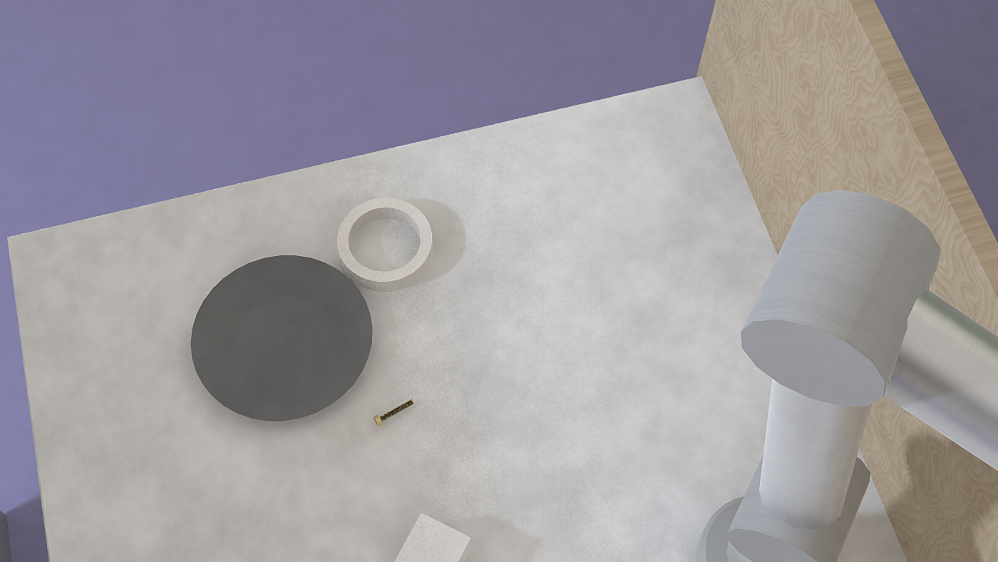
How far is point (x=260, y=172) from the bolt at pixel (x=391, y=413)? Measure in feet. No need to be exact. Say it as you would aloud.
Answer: Four feet
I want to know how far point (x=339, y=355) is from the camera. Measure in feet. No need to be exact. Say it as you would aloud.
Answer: Four feet
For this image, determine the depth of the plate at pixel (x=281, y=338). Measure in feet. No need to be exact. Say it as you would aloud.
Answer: Four feet
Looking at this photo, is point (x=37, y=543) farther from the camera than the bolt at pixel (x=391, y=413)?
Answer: Yes
